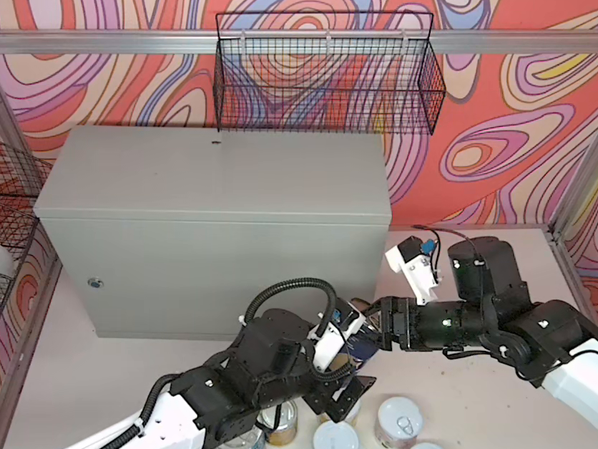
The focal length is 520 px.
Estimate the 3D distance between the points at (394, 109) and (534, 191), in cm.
42.0
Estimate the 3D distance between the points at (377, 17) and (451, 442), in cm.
75.9
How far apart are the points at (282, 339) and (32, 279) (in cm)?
82.1
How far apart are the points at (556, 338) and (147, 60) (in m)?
0.838
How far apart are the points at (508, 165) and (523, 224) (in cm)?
19.7
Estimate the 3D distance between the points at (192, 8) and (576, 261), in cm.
100.4
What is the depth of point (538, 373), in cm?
53.0
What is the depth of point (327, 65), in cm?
99.8
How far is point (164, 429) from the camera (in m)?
0.511
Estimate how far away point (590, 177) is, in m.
1.167
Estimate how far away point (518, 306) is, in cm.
57.9
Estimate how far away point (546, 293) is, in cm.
114.2
